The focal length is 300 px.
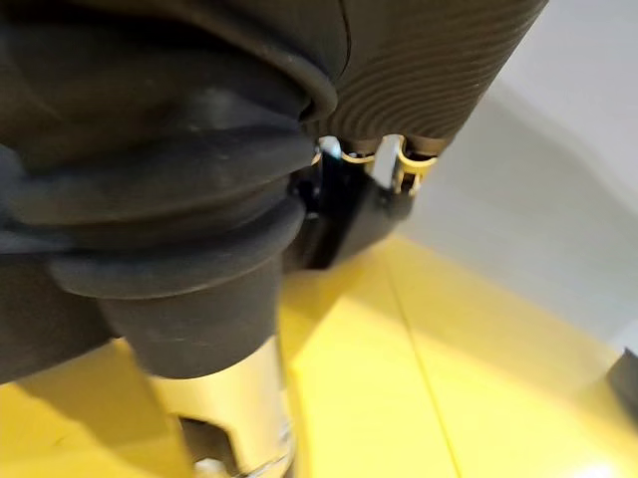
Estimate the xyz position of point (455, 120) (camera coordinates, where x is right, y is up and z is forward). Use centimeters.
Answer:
(4.5, 4.1, 9.5)

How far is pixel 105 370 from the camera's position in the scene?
0.111m

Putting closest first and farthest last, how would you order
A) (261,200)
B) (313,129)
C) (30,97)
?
(30,97) → (261,200) → (313,129)

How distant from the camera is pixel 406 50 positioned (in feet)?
0.219

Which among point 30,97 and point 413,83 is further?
point 413,83

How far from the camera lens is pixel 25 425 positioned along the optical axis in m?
0.088

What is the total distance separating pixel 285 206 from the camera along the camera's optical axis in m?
0.066

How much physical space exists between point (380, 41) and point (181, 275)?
0.206 feet

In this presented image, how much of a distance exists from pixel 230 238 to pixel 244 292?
14 mm

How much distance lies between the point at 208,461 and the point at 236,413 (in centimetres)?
1.9

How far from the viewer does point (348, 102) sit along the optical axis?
0.268 feet

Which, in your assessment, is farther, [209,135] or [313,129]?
[313,129]

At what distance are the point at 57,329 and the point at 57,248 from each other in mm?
24

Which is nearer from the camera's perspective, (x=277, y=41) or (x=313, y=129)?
(x=277, y=41)

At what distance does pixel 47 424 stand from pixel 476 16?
15.5 cm

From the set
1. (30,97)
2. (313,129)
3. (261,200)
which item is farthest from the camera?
(313,129)

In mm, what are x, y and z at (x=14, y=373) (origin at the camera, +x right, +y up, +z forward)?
(-68, -28, 68)

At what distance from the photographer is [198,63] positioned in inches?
1.82

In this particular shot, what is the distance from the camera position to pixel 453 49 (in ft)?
0.221

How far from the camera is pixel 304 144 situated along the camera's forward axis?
0.063m

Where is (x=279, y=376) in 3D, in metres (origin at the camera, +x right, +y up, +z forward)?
(-0.009, -0.034, 0.082)

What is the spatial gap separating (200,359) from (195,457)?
0.033 metres

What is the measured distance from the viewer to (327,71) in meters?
0.066
